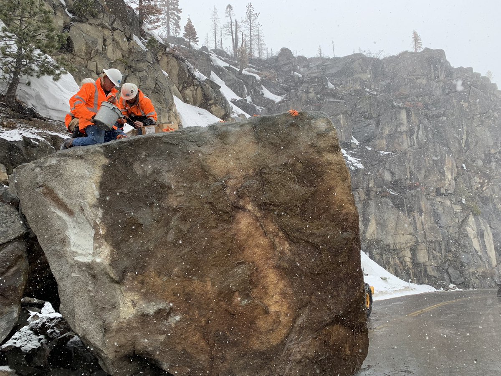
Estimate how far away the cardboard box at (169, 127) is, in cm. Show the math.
Edges: (158, 127), (178, 127)
Physical size ≈ 28.6 cm
Apparent size = 178 - 158 = 20 px
Focal length ≈ 340 px
Depth = focal length × physical size / apparent size = 340 × 28.6 / 20 = 486.2 cm
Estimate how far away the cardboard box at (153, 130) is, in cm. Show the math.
Edges: (141, 131), (162, 128)
Physical size ≈ 30.6 cm
Apparent size = √((162 - 141)² + (131 - 128)²) = 21 px
Depth = focal length × physical size / apparent size = 340 × 30.6 / 21 = 495.4 cm
